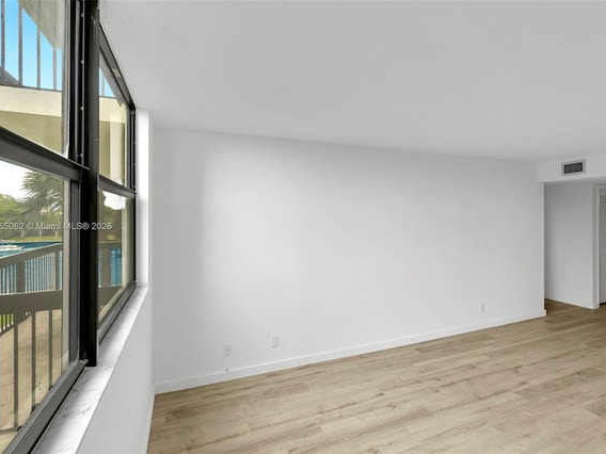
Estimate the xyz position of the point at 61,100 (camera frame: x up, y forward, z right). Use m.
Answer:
(0.40, 1.04, -0.77)

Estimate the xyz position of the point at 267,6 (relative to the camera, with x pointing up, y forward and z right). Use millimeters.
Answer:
(867, 1238, -138)

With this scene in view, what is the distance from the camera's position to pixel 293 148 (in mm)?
3352

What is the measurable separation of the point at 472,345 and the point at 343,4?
397cm

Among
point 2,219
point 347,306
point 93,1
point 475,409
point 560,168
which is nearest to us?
point 2,219

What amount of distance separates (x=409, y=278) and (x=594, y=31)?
2981 mm

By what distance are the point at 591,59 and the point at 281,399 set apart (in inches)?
125

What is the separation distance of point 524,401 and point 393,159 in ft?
8.98

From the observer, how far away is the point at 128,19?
1.33 meters

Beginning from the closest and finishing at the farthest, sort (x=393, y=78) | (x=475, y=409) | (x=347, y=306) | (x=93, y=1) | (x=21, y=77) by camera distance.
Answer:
1. (x=21, y=77)
2. (x=93, y=1)
3. (x=393, y=78)
4. (x=475, y=409)
5. (x=347, y=306)

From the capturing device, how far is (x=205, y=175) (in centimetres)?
305

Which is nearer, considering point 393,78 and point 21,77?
point 21,77

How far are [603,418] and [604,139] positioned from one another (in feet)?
9.05

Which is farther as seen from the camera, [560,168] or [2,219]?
[560,168]

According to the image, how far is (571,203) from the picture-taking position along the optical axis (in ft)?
17.7

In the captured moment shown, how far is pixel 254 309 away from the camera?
3.21 metres

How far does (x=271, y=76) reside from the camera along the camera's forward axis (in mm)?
1842

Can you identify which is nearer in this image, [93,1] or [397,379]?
[93,1]

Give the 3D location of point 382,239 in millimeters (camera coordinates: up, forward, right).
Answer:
(-150, 3758, 972)

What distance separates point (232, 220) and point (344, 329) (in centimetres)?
176

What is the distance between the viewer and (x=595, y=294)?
202 inches

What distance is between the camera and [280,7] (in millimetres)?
1241

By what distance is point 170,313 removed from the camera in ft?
9.68
